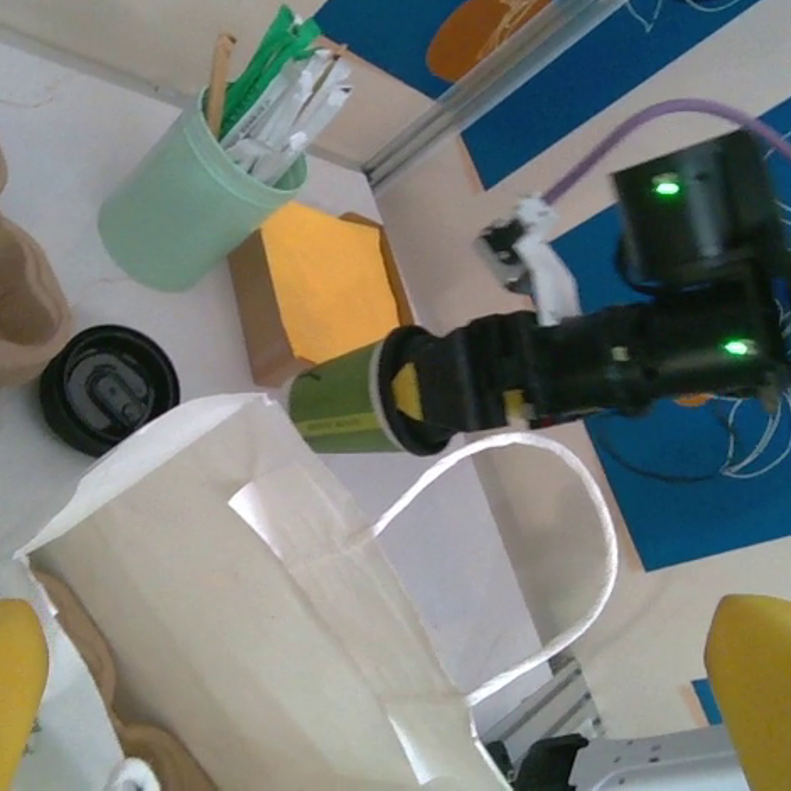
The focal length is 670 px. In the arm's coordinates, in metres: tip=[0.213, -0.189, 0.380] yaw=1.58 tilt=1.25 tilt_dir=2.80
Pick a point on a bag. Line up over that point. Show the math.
Bag: at (233, 575)
Where the gripper would land: left of the picture
Gap right in the picture ≈ 0.093 m
Gap up in the picture ≈ 0.084 m
Picture right, in the arm's axes = (cos(yaw), sin(yaw)) = (cos(1.58), sin(1.58)) = (-0.009, 1.000)
Picture up, in the arm's axes = (-sin(yaw), cos(yaw)) = (-1.000, -0.009)
Move = gap right * picture right + gap up * picture up = 0.093 * (-0.009, 1.000) + 0.084 * (-1.000, -0.009) = (-0.085, 0.092) m
Goal = tip + move = (0.213, -0.189) + (-0.085, 0.092) = (0.128, -0.097) m
Distance to move = sqrt((-0.085)^2 + 0.092^2) = 0.125 m
Lined up before the move (within 0.02 m)? 0.125 >= 0.02, so no
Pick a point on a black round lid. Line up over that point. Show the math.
Black round lid: at (113, 382)
Where the gripper would land: left of the picture
Gap right in the picture ≈ 0.067 m
Gap up in the picture ≈ 0.260 m
Picture right, in the arm's axes = (cos(yaw), sin(yaw)) = (cos(1.58), sin(1.58)) = (-0.009, 1.000)
Picture up, in the arm's axes = (-sin(yaw), cos(yaw)) = (-1.000, -0.009)
Move = gap right * picture right + gap up * picture up = 0.067 * (-0.009, 1.000) + 0.260 * (-1.000, -0.009) = (-0.261, 0.065) m
Goal = tip + move = (0.213, -0.189) + (-0.261, 0.065) = (-0.048, -0.124) m
Distance to move = sqrt((-0.261)^2 + 0.065^2) = 0.269 m
Lined up before the move (within 0.02 m)? 0.269 >= 0.02, so no
